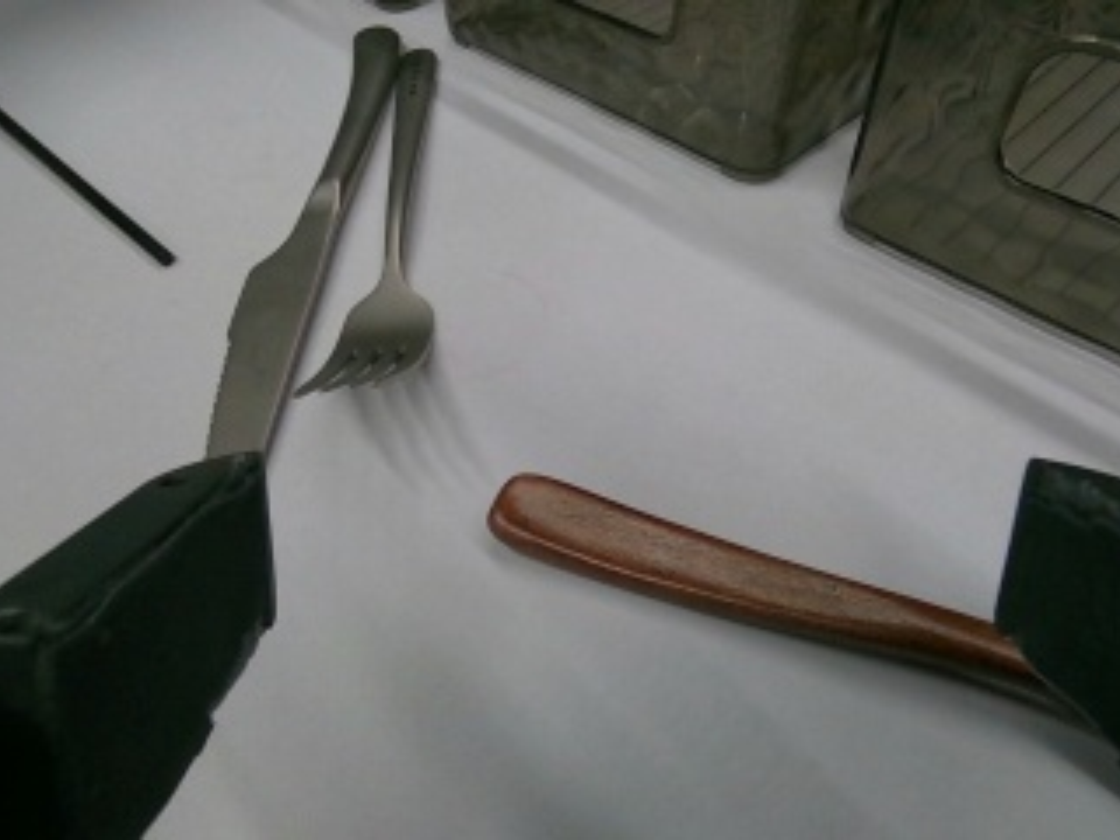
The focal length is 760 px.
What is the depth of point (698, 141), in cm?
22.5
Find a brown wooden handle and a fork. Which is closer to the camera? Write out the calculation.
Brown wooden handle: pixel (558, 523), depth ≈ 14.8 cm
Fork: pixel (383, 344), depth ≈ 18.5 cm
Depths: 14.8 < 18.5
Answer: brown wooden handle
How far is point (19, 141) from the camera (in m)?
0.260
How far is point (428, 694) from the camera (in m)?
0.133
